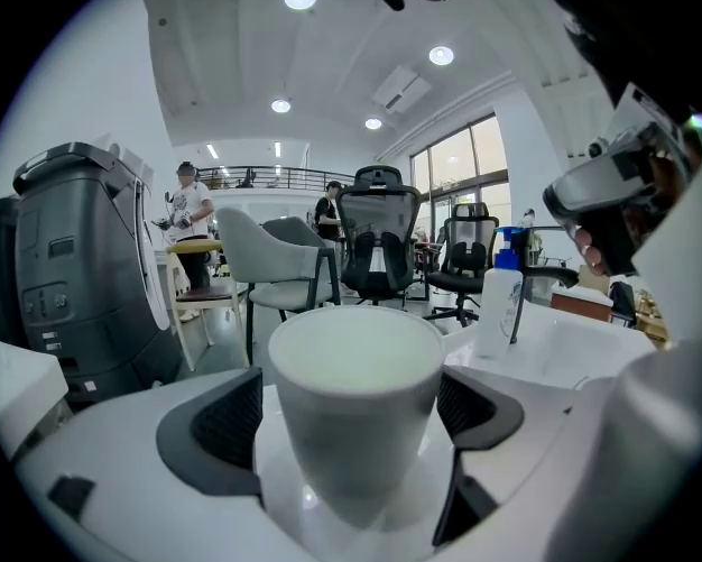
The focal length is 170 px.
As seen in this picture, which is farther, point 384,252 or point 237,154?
point 237,154

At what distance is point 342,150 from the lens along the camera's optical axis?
510.3 cm

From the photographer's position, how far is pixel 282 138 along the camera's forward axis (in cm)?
448.5

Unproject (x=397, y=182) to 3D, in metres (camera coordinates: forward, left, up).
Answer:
(0.935, -0.283, 0.604)

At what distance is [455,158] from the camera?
12.103 feet

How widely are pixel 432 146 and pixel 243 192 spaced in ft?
19.884

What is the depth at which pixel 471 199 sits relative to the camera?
11.740ft

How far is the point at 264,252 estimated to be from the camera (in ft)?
1.726

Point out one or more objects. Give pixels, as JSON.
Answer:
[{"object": "cup", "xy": [357, 412]}, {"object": "grey machine", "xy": [86, 276]}]

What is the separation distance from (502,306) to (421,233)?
5.453 metres

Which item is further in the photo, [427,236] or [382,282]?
[427,236]

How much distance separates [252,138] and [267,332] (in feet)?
21.393

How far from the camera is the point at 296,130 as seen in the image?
4397 mm

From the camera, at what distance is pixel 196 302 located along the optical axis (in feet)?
2.187

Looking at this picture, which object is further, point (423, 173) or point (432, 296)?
point (423, 173)

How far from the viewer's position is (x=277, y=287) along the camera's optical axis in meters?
0.655

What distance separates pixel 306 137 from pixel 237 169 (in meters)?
2.573

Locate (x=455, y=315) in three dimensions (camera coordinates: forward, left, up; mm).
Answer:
(1285, -887, -292)
